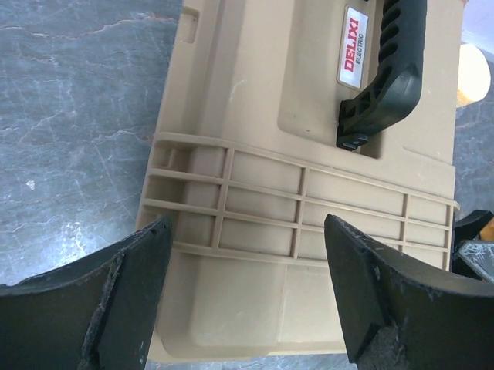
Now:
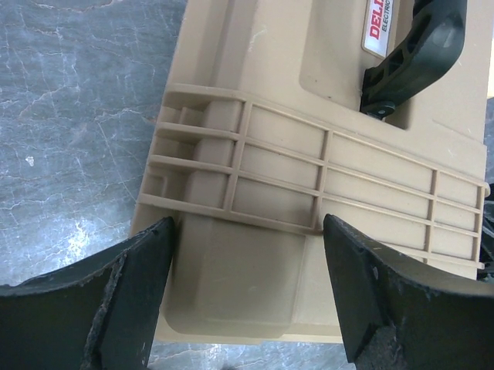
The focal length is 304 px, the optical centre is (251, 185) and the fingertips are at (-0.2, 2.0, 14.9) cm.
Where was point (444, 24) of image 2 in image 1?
[403, 76]
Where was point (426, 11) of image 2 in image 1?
[388, 63]
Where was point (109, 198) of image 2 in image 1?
[107, 217]
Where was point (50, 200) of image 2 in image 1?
[51, 221]
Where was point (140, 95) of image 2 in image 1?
[134, 116]
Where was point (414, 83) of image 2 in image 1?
[383, 121]
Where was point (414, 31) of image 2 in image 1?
[378, 78]
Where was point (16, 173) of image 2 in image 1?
[18, 197]
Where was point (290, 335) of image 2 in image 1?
[277, 352]
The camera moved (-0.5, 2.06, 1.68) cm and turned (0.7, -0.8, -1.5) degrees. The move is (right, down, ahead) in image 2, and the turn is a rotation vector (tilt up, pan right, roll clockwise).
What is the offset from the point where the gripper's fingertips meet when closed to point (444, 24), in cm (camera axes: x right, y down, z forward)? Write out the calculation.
Match in image 1: (403, 76)
Lens distortion: small
With the camera's turn undone = (403, 76) rotated by (-0.7, 0.8, 1.5) degrees = (410, 83)
Shift in y = 83 - 24 = 59 px
Pixels from centre = 83 - 185 = -102 px
Depth = (focal length * move down - pixels from centre * move ahead) / shift = (304 * 2.06 - (-102) * 1.68) / 59 = (626.24 - (-171.36)) / 59 = 797.6 / 59 = 13.5 cm
Right of the camera ~ 8.7 cm
Down from the camera ~ -7.3 cm
From the fingertips = (right, down, depth) - fingertips = (8.7, -7.3, 13.5) - (-0.2, 2.0, 14.9) = (8.9, -9.3, -1.4) cm
Between the fingers? no
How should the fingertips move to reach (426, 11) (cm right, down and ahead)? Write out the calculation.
Match in image 1: (388, 63)
Lens distortion: small
With the camera's turn undone = (388, 63) rotated by (-0.7, 0.8, 1.5) degrees = (396, 70)
Shift in y = 70 - 11 = 59 px
Pixels from centre = 70 - 185 = -115 px
Depth = (focal length * move down - pixels from centre * move ahead) / shift = (304 * 2.06 - (-115) * 1.68) / 59 = (626.24 - (-193.2)) / 59 = 819.44 / 59 = 13.9 cm
Right of the camera ~ 8.1 cm
Down from the camera ~ -8.1 cm
From the fingertips = (right, down, depth) - fingertips = (8.1, -8.1, 13.9) - (-0.2, 2.0, 14.9) = (8.3, -10.1, -1.0) cm
Between the fingers? no
